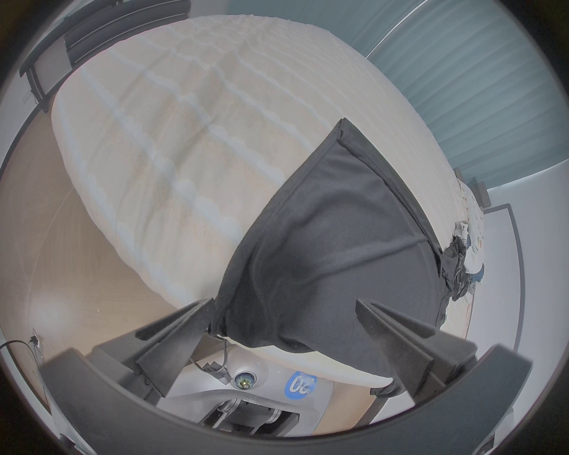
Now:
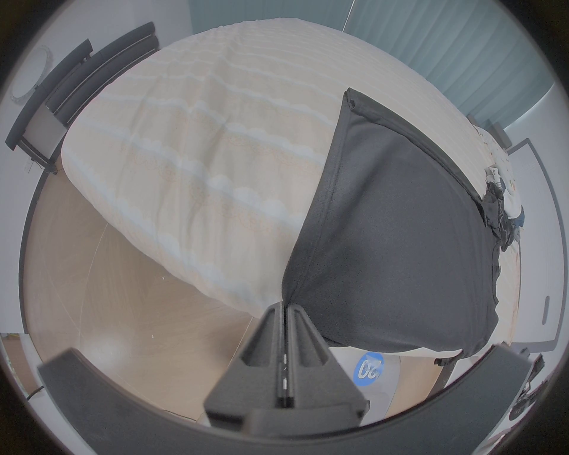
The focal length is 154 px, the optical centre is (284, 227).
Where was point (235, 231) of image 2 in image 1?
[187, 239]
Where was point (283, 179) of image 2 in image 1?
[246, 198]
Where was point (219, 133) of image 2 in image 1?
[199, 134]
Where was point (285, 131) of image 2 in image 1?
[264, 149]
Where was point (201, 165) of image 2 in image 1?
[172, 164]
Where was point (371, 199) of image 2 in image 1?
[326, 235]
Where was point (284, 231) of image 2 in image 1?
[234, 250]
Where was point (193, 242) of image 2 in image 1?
[147, 240]
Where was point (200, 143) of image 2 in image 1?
[178, 140]
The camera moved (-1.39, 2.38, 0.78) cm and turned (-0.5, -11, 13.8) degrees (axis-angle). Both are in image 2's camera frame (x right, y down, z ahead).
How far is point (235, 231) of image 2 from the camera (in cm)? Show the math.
Same point in image 1: (187, 239)
Lens distortion: too large to triangulate
Depth by eye ≈ 13.0 cm
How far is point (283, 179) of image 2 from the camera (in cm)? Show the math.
Same point in image 1: (246, 198)
Lens distortion: small
Corrected for the turn = (246, 198) rotated by (0.5, 11, -13.8) degrees = (270, 204)
Shift in y = 204 - 179 = 25 px
Pixels from centre = 204 - 227 = -23 px
Depth = (focal length × move down - pixels from centre × move ahead) / shift = (154 × 2.38 - (-23) × 0.78) / 25 = (366.52 - (-17.94)) / 25 = 384.46 / 25 = 15.4 cm
